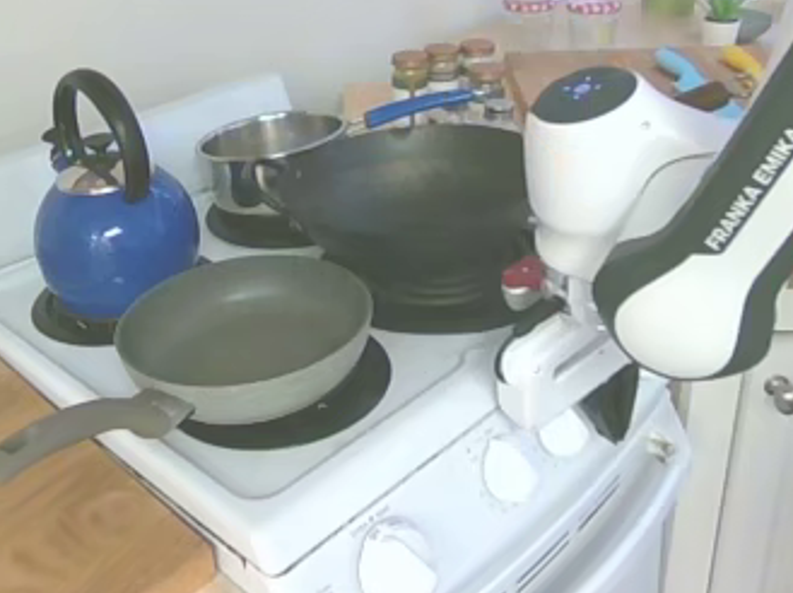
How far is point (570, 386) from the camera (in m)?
0.704
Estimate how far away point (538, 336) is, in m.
0.682
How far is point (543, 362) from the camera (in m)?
0.674
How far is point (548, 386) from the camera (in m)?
0.690
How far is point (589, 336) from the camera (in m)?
0.692
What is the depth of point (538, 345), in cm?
67.5
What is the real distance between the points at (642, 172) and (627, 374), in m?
0.227
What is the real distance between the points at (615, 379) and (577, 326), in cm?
9.6
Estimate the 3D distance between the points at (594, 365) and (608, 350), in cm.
1.6
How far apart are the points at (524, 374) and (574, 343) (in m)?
0.046
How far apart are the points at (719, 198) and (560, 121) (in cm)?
13.4
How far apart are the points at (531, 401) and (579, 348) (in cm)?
5.4
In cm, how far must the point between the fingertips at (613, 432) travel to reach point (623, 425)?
2.2
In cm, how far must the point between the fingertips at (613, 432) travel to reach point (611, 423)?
3.7
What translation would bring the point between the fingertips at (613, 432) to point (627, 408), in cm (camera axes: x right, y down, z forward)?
0.3, -2.7, -2.5
